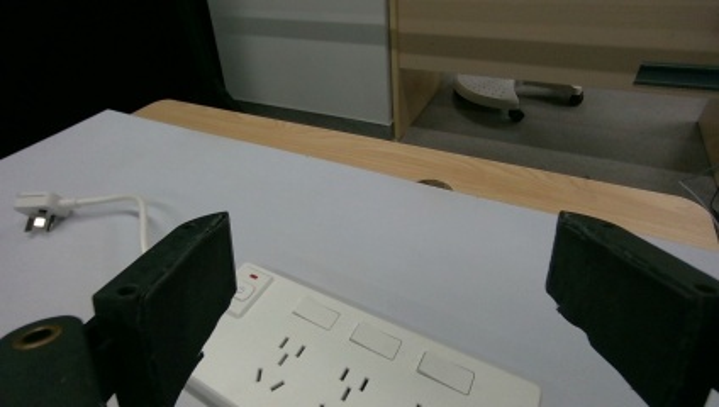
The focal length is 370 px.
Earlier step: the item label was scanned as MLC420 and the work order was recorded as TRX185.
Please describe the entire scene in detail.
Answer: A white power strip and a white plug on a cable rest on a pale surface laid over a wooden table, with two dark gripper fingers in the foreground. Behind the table there are wooden and grey panels, a grey floor and part of a wheeled base.
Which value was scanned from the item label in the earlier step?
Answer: MLC420
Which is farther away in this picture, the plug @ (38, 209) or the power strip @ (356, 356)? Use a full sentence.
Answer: Given the plug @ (38, 209) and the power strip @ (356, 356), the farther one from the lens is the plug.
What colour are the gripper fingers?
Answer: The gripper fingers are black.
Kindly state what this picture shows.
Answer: The picture shows a robot gripper's view of a tabletop with electrical equipment on it.
